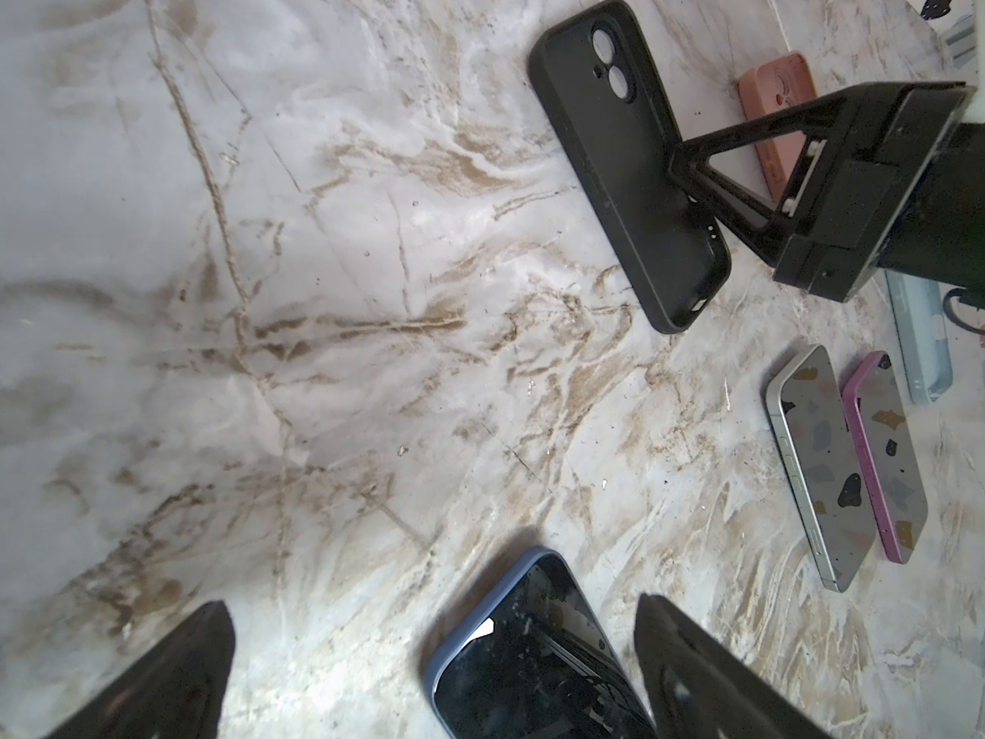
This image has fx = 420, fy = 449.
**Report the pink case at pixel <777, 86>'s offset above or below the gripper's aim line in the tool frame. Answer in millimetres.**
For the arm to point straight at the pink case at pixel <777, 86>, its up/down shift in the tool frame is 130 millimetres up.

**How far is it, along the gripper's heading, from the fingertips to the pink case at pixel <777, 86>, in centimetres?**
That'd be 27.2 centimetres.

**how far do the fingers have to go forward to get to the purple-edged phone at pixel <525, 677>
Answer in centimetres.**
I'd say 3.5 centimetres.

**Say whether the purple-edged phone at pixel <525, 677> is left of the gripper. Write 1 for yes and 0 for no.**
0

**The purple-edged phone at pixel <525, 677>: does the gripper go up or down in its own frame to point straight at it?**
For pointing at the purple-edged phone at pixel <525, 677>, the required vertical shift in gripper coordinates is down.

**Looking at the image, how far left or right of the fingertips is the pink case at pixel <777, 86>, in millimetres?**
For the pink case at pixel <777, 86>: 234 millimetres to the right.

